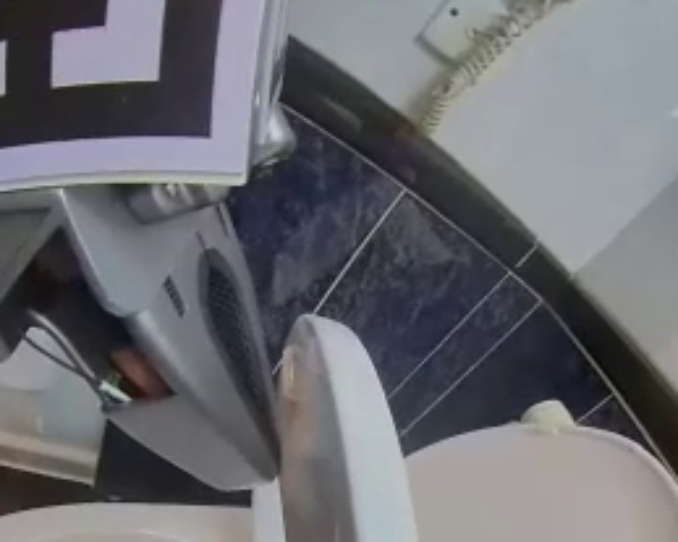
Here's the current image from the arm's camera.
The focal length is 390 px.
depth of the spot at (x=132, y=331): 0.09 meters
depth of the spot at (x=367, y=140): 0.50 meters
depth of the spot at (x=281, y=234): 0.54 meters
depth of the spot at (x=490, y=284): 0.63 meters
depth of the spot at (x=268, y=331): 0.62 meters
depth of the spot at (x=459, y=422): 0.69 meters
